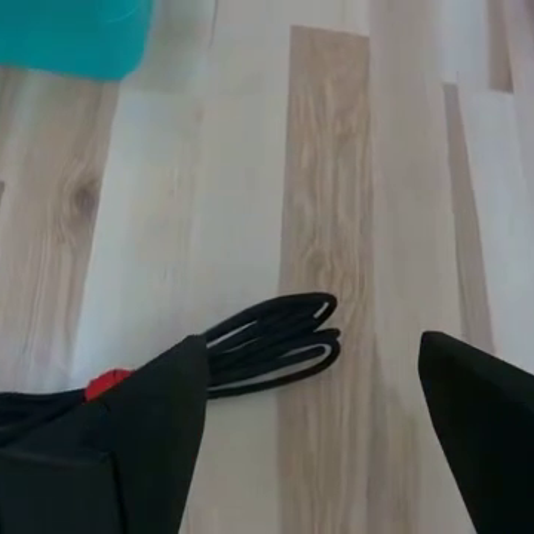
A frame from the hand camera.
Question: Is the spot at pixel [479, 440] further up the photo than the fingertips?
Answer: no

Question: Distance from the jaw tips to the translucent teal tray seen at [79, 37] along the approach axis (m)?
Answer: 0.141 metres

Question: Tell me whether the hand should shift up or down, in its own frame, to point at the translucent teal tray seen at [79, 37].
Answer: up

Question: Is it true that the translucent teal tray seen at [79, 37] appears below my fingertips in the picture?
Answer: no

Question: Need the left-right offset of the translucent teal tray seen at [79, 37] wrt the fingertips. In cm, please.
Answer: left by 9.7 centimetres

